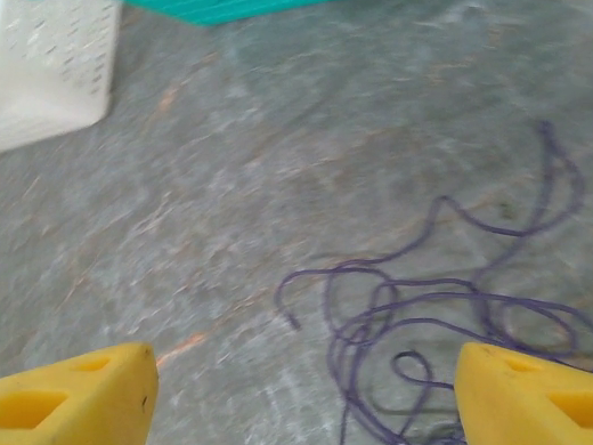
[request] In which horizontal direction in the image must the outer white basket near [24, 63] be moved to line up with the gripper?
A. left B. right
[reply] B
[request] Which vertical direction, in this photo, should the gripper move to close the distance between itself and the outer white basket near [24, 63]?
A. down B. up
[reply] B
